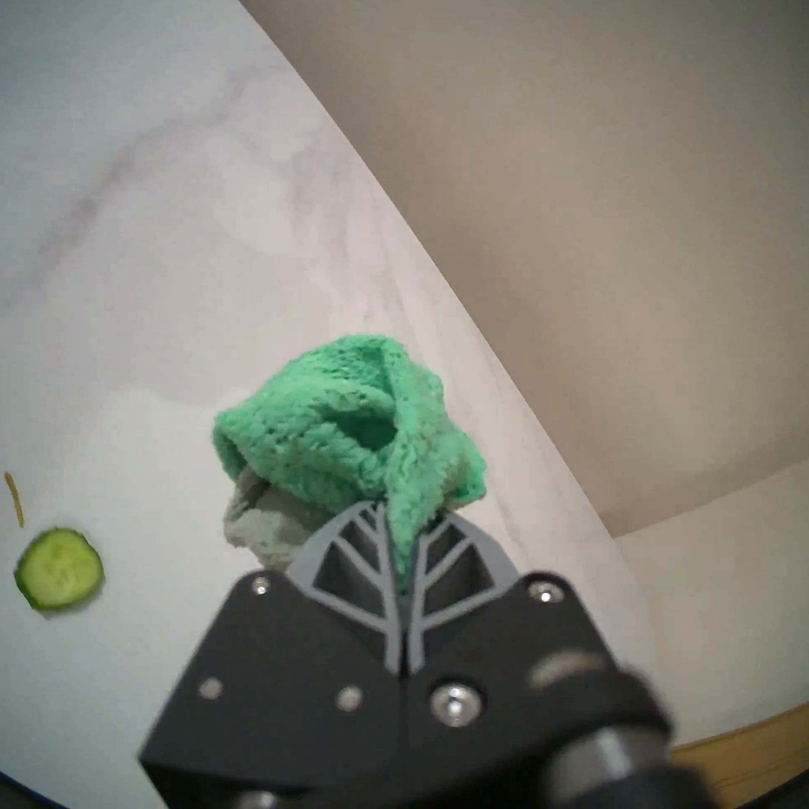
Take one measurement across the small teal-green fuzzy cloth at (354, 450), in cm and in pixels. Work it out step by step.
Real size ≈ 5.1 cm
Opposite edges: (309, 503), (426, 368)
Apparent size = √((426 − 309)² + (503 − 368)²) = 179 px
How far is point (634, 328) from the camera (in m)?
0.830
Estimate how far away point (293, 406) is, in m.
0.108
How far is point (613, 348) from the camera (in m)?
0.859
